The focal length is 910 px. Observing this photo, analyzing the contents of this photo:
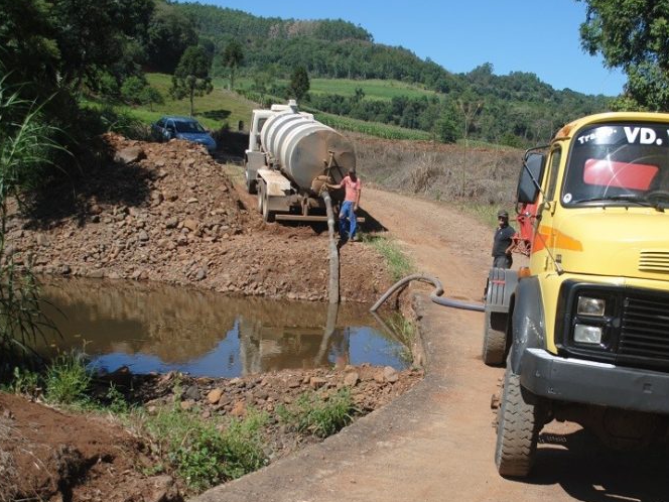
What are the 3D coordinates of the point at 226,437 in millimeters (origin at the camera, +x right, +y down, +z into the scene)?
(-871, 1507, 7341)

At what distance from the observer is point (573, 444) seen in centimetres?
765

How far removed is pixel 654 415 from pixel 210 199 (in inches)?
617

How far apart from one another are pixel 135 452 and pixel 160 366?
6.03 m

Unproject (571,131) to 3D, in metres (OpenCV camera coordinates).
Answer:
(1.86, -0.94, 7.05)

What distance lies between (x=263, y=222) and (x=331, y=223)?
2119 mm

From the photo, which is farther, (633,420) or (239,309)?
(239,309)

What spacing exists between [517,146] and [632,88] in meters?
26.3

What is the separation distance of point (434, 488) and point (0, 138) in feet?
16.9

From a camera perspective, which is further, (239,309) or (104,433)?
(239,309)

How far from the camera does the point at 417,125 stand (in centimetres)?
7310

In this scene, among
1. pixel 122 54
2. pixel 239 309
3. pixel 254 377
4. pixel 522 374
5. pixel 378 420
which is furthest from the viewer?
pixel 122 54

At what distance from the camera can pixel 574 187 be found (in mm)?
6772

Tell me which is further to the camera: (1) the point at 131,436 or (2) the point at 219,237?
(2) the point at 219,237

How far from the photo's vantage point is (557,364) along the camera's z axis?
5.64 metres

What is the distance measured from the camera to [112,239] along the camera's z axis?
19.3 meters

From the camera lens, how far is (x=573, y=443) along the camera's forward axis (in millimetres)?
7675

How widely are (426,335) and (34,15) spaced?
12025 mm

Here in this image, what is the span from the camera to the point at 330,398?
359 inches

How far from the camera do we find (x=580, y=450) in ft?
24.9

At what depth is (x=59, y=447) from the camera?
608cm

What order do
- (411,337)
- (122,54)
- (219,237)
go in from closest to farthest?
(411,337)
(219,237)
(122,54)

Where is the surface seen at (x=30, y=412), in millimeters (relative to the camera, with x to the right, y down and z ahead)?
(-2161, 1153, 6554)
